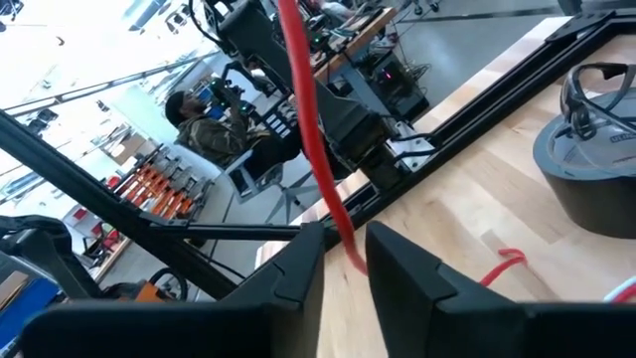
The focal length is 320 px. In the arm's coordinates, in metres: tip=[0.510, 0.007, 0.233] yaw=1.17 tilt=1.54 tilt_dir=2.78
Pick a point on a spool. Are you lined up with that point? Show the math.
Spool: at (594, 190)
Where the gripper would land if lowered straight down: below the image
Error right in the image: about 0.119 m
Error up in the image: about 0.126 m
Image right, in the arm's axes = (cos(yaw), sin(yaw)) = (cos(1.17), sin(1.17)) = (0.390, 0.921)
Image up, in the arm's axes = (-sin(yaw), cos(yaw)) = (-0.921, 0.390)
Move = error right * image right + error up * image up = 0.119 * (0.390, 0.921) + 0.126 * (-0.921, 0.390) = (-0.070, 0.159) m
New position = tip + move = (0.510, 0.007) + (-0.070, 0.159) = (0.440, 0.166) m
Length of the move = sqrt((-0.070)^2 + 0.159^2) = 0.174 m
Lined up (within 0.02 m)? 0.174 >= 0.02, so no
